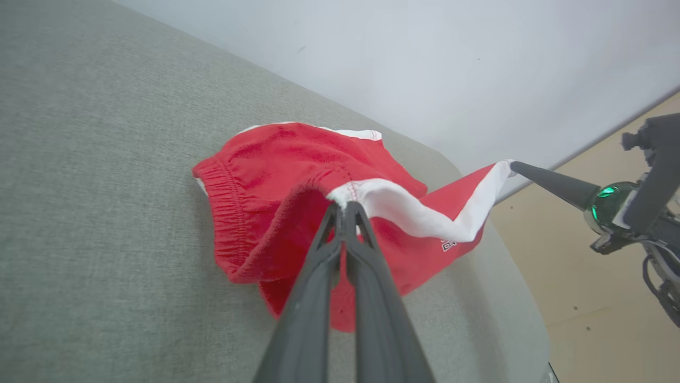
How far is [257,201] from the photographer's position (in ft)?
0.63

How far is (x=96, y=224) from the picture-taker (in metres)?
0.14

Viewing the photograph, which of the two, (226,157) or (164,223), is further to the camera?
(226,157)

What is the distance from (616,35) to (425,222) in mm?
930

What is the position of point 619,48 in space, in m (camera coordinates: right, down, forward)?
(0.767, -0.425, 0.651)

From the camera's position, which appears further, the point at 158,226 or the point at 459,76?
the point at 459,76

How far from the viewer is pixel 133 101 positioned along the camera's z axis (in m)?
0.20

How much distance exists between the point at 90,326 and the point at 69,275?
0.094ft

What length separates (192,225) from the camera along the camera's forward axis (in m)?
0.18

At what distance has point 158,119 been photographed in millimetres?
204

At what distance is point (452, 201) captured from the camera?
0.874 feet

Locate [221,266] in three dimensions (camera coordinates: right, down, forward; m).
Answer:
(-0.076, 0.041, 0.163)

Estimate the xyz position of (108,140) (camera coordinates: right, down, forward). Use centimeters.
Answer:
(-16.0, -4.2, 16.9)

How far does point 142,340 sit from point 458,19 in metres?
0.73

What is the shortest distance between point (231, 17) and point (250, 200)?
429mm

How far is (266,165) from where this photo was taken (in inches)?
9.02

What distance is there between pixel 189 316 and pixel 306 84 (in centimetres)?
54.9

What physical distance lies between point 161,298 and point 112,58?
21.4 centimetres

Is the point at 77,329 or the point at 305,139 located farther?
the point at 305,139

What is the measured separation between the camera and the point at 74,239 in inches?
5.19

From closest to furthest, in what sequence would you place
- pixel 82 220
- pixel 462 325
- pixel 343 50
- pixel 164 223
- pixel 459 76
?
pixel 82 220, pixel 164 223, pixel 462 325, pixel 343 50, pixel 459 76

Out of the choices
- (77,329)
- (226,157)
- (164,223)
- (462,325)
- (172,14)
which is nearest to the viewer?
(77,329)

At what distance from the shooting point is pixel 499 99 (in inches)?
30.19
